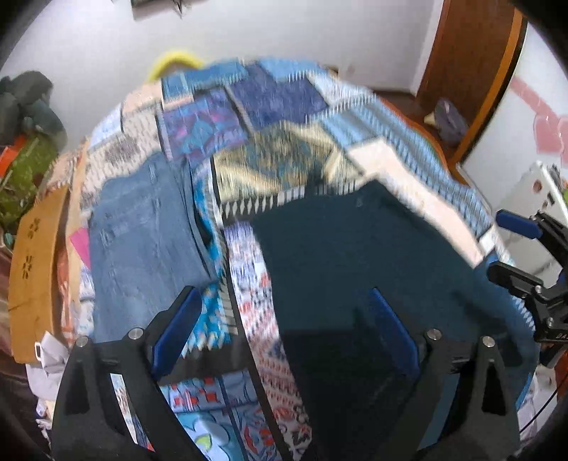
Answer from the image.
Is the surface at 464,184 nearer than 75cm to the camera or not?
No
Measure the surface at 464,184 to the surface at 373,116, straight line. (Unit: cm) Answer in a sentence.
The distance is about 110.9cm.
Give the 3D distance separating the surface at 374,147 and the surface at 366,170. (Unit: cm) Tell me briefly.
Estimated: 6.7cm.
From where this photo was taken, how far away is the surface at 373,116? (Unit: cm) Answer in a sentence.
That's 41.0cm.
